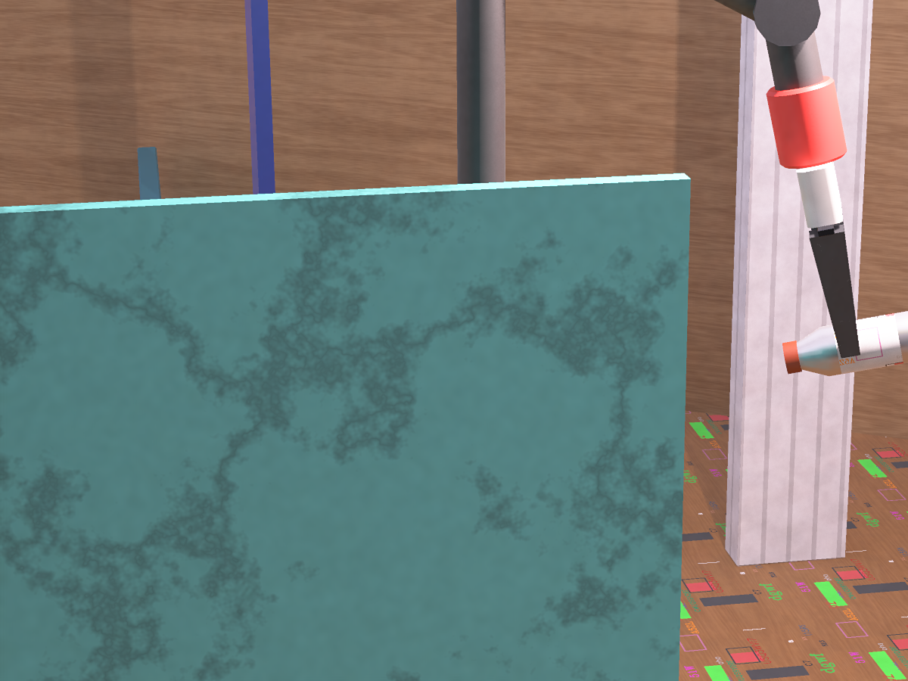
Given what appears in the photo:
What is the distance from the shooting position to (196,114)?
17.489ft

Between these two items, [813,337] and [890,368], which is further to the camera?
[890,368]

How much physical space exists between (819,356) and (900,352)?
7.4 centimetres

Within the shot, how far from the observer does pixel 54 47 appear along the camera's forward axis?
544.8 cm

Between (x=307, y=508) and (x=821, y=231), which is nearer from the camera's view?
(x=307, y=508)

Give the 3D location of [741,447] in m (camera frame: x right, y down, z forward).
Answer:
(0.568, 0.211, 4.048)

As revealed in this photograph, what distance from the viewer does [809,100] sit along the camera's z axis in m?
1.833

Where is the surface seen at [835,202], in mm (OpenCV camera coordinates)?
(343, -124, 1844)

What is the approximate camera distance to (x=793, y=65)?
1834mm

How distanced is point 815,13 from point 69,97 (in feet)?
12.863

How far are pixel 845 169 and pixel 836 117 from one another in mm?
2099

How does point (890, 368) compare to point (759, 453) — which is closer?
point (759, 453)

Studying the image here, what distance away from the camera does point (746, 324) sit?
13.024ft

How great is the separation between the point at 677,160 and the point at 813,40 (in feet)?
9.869

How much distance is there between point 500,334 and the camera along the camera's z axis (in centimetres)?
163.7

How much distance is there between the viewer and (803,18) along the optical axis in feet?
5.946

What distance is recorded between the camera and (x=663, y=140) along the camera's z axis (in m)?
4.835

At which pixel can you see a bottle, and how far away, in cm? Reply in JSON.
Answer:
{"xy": [873, 343], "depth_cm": 189.6}
